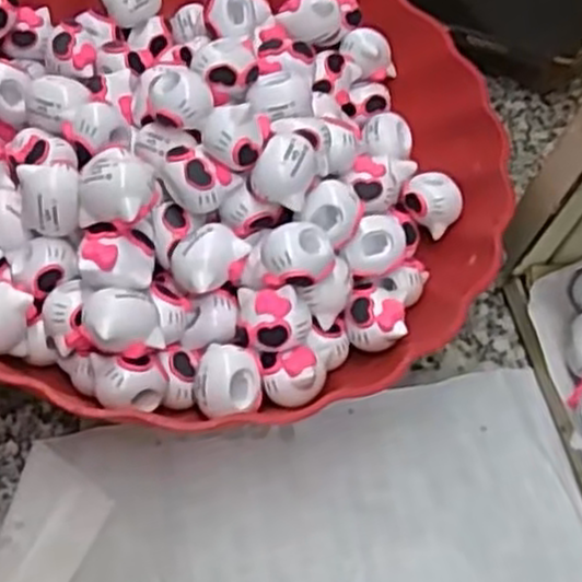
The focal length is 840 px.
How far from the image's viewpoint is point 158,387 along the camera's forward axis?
27.4 centimetres

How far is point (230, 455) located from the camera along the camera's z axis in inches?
11.67

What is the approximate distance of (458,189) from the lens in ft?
1.131

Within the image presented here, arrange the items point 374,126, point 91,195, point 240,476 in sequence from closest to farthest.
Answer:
point 91,195
point 240,476
point 374,126

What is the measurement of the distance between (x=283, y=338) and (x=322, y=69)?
0.438ft

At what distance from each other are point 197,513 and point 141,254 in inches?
3.51

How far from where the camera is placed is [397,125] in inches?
14.69

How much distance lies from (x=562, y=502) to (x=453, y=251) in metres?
0.099

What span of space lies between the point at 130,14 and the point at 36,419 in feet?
0.639

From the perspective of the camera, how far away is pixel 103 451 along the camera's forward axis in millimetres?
289

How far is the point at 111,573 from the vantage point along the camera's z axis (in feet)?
0.879

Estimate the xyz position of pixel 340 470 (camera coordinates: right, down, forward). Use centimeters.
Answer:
(1.7, 6.4, 30.4)

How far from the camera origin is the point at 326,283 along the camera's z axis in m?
0.293

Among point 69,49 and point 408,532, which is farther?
point 69,49

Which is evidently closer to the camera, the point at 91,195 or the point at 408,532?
the point at 91,195

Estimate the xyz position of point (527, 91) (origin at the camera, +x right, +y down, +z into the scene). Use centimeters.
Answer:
(11.7, -10.0, 43.3)

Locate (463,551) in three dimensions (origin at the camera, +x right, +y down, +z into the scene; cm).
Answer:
(5.8, 8.9, 29.8)

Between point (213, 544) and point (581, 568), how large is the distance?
12.6 centimetres

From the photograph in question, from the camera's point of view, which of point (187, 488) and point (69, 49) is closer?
point (187, 488)

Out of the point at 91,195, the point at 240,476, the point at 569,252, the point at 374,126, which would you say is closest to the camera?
the point at 91,195

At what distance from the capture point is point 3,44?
34.6 centimetres

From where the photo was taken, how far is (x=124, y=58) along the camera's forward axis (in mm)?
342

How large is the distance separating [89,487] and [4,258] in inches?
3.40
